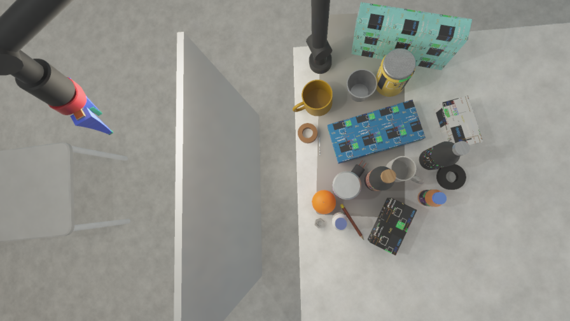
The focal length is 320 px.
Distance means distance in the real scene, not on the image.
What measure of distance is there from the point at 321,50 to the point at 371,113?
224mm

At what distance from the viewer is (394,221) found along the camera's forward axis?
0.850 metres

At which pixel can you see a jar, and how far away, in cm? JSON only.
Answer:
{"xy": [395, 72], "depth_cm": 81.1}

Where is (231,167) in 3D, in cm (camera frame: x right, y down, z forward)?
(-21.8, 3.0, 131.3)

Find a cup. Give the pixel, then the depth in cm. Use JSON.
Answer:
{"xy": [361, 85], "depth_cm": 96.5}

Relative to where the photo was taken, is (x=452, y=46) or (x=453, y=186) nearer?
(x=452, y=46)

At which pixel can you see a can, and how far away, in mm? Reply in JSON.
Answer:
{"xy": [347, 185], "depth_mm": 836}

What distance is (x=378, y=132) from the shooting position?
90.8cm

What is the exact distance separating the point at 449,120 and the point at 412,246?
0.359 metres

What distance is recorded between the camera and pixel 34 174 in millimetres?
1541

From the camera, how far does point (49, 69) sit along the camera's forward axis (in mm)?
543

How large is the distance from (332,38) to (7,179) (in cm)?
165.0

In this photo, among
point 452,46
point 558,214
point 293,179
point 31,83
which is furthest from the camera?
point 293,179

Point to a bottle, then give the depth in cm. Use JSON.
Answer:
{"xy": [340, 221], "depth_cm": 81.2}

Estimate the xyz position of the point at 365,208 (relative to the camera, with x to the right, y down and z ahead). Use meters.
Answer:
(0.231, 0.138, 0.930)

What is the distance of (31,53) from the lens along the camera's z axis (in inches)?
85.17

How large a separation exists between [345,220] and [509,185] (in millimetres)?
475

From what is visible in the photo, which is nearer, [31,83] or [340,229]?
[31,83]

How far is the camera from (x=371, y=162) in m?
0.941

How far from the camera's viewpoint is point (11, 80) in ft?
7.094

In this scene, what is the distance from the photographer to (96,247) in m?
1.950
